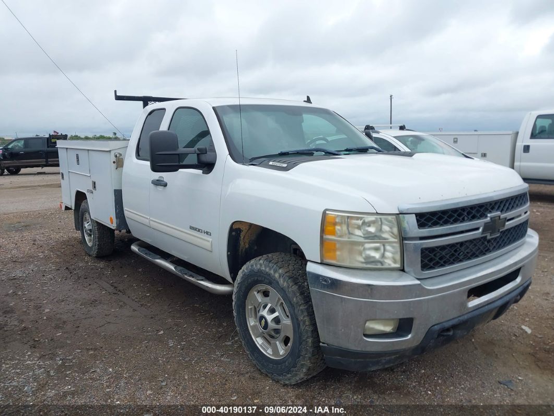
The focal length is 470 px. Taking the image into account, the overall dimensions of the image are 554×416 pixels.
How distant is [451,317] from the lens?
2672 millimetres

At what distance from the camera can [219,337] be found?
12.8 ft

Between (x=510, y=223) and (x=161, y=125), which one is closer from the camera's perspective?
(x=510, y=223)

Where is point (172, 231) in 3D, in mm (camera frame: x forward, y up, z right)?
(4184, -211, -936)

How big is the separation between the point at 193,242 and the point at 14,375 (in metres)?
1.59

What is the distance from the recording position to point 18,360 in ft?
11.6

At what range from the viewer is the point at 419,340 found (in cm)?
261

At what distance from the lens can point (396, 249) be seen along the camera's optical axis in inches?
99.9

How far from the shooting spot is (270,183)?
3102 mm

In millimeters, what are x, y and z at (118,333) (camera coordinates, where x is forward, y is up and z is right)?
(4027, -1079, -1366)

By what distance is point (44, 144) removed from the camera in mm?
22359

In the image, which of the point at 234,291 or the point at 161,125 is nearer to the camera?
the point at 234,291

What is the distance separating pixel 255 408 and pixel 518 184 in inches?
91.0

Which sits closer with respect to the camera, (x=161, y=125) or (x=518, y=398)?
(x=518, y=398)

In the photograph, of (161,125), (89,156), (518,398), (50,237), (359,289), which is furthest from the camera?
(50,237)

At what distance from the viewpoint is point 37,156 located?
22.3 meters

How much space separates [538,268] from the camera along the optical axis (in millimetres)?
5527

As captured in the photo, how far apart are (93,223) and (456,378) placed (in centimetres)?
464

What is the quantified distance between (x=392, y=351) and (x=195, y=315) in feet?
7.45

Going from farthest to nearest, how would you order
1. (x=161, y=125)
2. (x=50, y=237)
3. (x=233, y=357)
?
(x=50, y=237), (x=161, y=125), (x=233, y=357)

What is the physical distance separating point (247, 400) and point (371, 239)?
1.34 m

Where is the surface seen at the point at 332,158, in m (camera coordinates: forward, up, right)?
(3.50, 0.37, 0.42)

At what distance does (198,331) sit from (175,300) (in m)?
0.86
